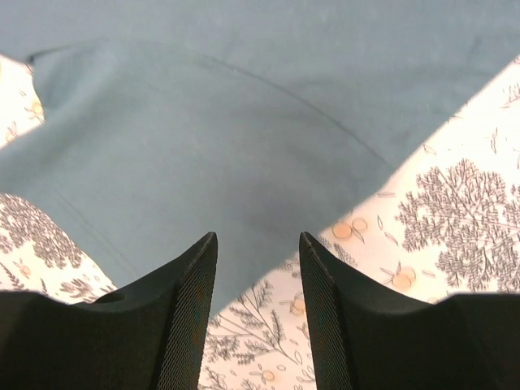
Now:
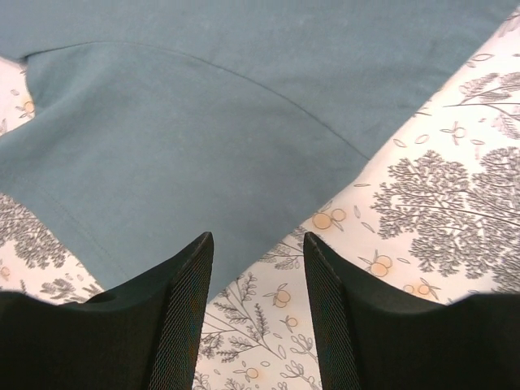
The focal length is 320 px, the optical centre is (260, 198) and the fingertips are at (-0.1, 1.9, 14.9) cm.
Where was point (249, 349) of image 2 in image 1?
[264, 353]
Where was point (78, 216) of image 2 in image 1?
[92, 219]
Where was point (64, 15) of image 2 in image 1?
[67, 11]
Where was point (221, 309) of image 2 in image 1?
[236, 313]
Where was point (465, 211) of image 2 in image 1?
[501, 224]
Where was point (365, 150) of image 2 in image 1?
[392, 159]
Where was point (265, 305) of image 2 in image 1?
[281, 312]
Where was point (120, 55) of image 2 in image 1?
[128, 54]
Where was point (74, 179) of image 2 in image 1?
[86, 182]
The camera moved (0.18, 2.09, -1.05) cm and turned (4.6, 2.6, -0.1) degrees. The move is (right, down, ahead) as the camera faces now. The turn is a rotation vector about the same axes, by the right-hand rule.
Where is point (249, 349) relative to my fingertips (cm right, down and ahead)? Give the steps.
Match in image 1: (264, 353)
Lens distortion: small
Corrected for the turn = (264, 353) rotated by (-4.6, -2.6, 0.1) degrees = (249, 386)
Disparity in y = 386 - 349 = 37 px
Pixels from centre = 386 - 198 = 188 px
Depth = (focal length * move down - pixels from centre * move ahead) / disparity = (320 * 2.09 - 188 * (-1.05)) / 37 = (668.8 - (-197.4)) / 37 = 866.2 / 37 = 23.4 cm
Right of the camera = (x - centre x) * depth / focal length = (249 - 260) * 23.4 / 320 = -0.8 cm
Down from the camera = (y - centre y) * depth / focal length = (349 - 198) * 23.4 / 320 = 11.0 cm
Offset = (right, down, depth) - fingertips = (-0.8, 11.0, 23.4) - (-0.1, 1.9, 14.9) = (-0.7, 9.1, 8.5) cm
Between the fingers? no
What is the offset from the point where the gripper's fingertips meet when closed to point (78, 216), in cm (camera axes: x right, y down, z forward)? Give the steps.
Match in image 1: (92, 219)
Lens distortion: small
Corrected for the turn = (92, 219) rotated by (-4.6, -2.6, 0.1) degrees = (71, 246)
Disparity in y = 246 - 216 = 30 px
Pixels from centre = 246 - 198 = 48 px
Depth = (focal length * move down - pixels from centre * move ahead) / disparity = (320 * 2.09 - 48 * (-1.05)) / 30 = (668.8 - (-50.4)) / 30 = 719.2 / 30 = 24.0 cm
Right of the camera: about -13.8 cm
Down from the camera: about 1.4 cm
Offset = (right, down, depth) - fingertips = (-13.8, 1.4, 24.0) - (-0.1, 1.9, 14.9) = (-13.7, -0.5, 9.1) cm
Between the fingers? no
